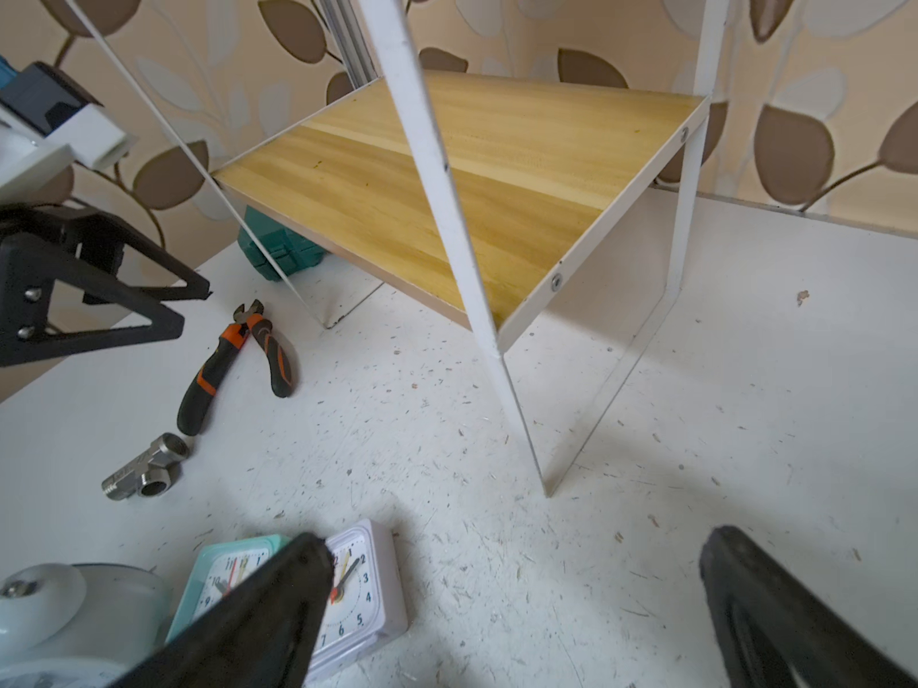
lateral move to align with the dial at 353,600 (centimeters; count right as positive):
-9.4
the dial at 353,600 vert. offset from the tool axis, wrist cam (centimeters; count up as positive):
-14.3
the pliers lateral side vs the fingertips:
left
